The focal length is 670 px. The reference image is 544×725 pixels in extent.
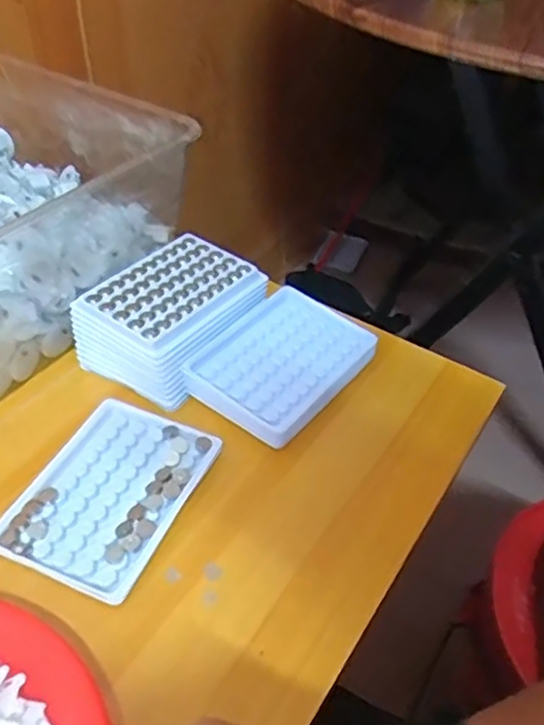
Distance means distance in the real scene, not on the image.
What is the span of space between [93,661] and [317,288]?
1.027 metres

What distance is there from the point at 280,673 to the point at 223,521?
0.331 feet

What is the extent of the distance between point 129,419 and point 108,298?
0.096 meters

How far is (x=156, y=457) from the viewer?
469mm

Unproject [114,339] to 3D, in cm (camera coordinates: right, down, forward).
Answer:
(-11.6, -1.8, 50.0)

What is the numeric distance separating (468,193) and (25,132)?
892mm

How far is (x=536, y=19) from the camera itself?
21.03 inches

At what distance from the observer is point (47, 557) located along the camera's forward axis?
420 millimetres

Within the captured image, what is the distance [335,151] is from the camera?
1.333 m

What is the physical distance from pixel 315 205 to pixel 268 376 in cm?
102.8

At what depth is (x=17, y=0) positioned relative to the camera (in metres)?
0.652

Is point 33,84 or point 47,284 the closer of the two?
point 47,284

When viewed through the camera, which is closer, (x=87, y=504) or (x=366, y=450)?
(x=87, y=504)

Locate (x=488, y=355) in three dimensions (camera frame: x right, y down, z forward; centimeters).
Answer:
(42.1, -1.4, 126.9)

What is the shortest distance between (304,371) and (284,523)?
122 mm

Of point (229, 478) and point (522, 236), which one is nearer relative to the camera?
point (229, 478)

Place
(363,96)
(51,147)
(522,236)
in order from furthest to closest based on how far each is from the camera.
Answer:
(522,236) > (363,96) > (51,147)

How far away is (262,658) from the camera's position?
38.4cm

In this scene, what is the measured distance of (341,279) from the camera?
4.442 ft

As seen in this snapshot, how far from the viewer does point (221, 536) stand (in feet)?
1.433

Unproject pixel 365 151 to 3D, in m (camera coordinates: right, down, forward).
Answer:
(0.188, -0.427, 1.310)

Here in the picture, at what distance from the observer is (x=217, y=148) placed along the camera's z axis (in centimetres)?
102.2

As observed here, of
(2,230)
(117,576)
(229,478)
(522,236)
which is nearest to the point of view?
(117,576)
